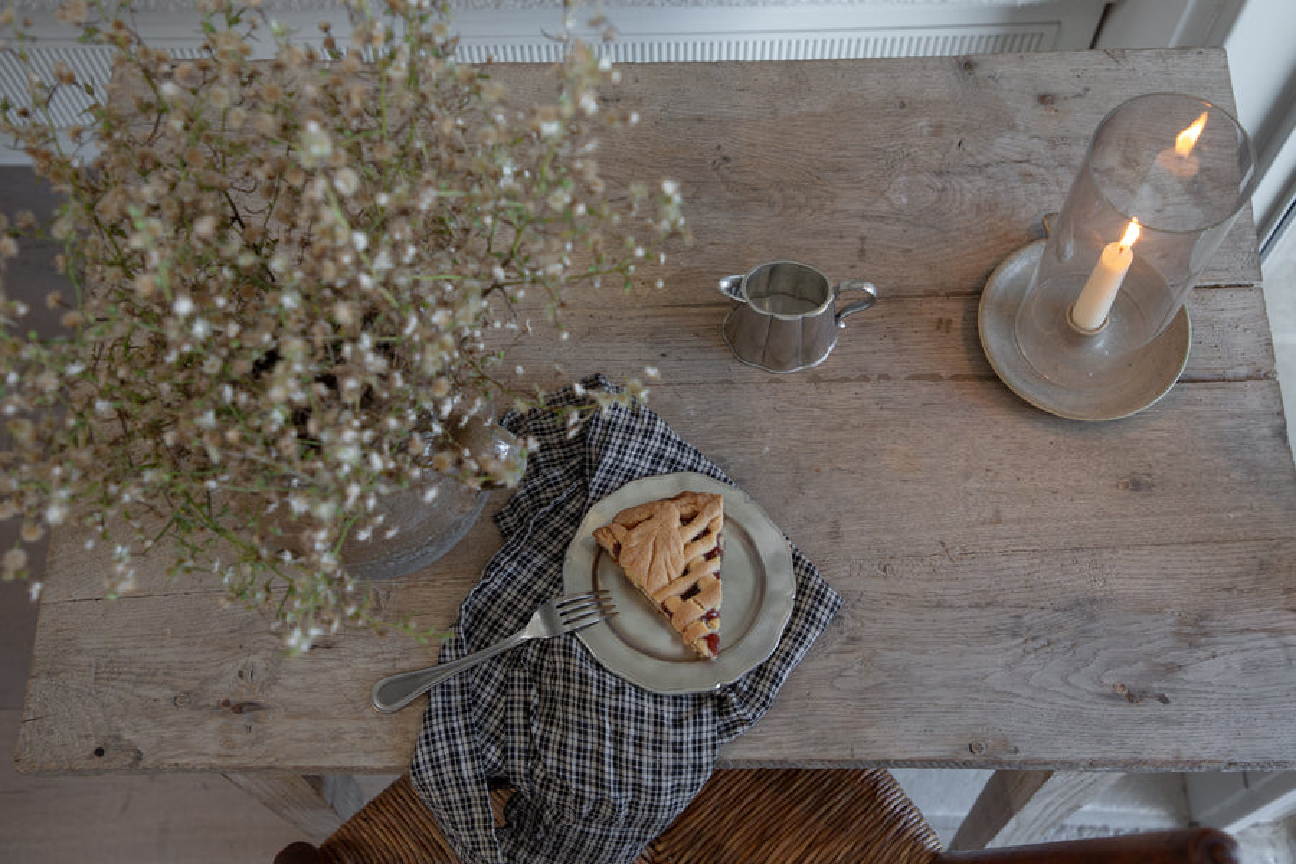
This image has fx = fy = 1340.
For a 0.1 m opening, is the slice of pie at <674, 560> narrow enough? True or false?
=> true
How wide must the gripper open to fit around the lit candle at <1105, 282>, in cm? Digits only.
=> 2.6
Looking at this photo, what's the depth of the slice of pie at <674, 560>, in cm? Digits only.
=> 95.8
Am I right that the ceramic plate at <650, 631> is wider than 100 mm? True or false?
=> true
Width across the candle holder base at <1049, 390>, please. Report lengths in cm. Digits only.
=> 15.9
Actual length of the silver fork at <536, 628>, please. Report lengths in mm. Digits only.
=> 189
